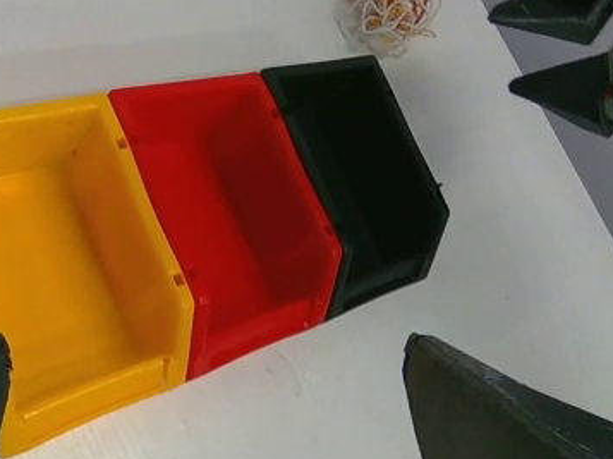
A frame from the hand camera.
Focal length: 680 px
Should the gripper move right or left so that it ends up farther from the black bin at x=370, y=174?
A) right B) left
B
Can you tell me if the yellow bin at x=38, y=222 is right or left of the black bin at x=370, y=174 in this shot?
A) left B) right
A
